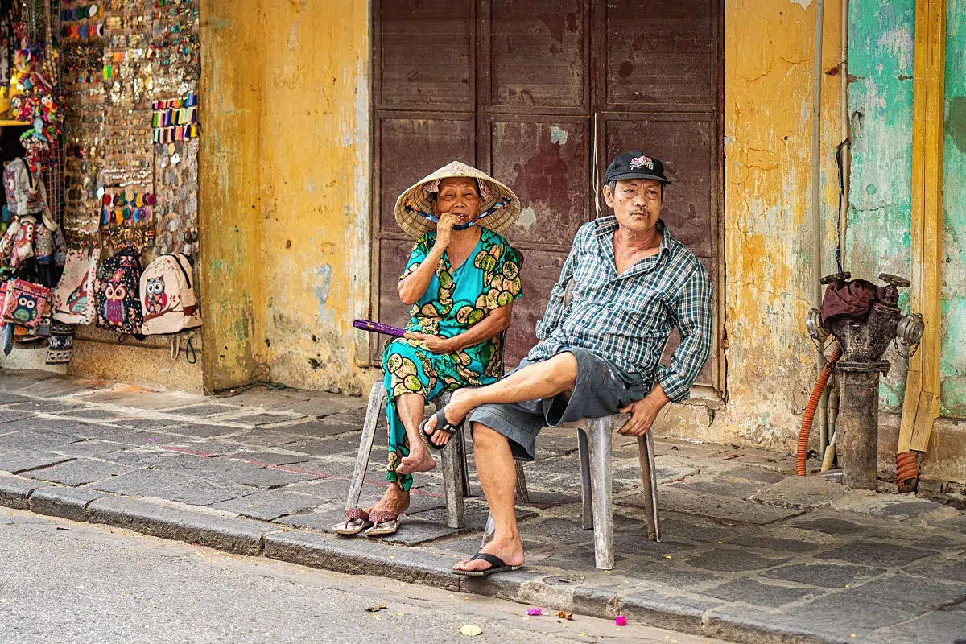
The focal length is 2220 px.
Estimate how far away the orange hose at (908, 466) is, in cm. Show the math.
Opposite edges: (906, 451), (906, 480)
Real size ≈ 13.1 cm
Size in pixels = 480 - 451 = 29 px
Distance from the camera = focal length * real size / size in pixels = 2220 * 13.1 / 29 = 1002.8 cm
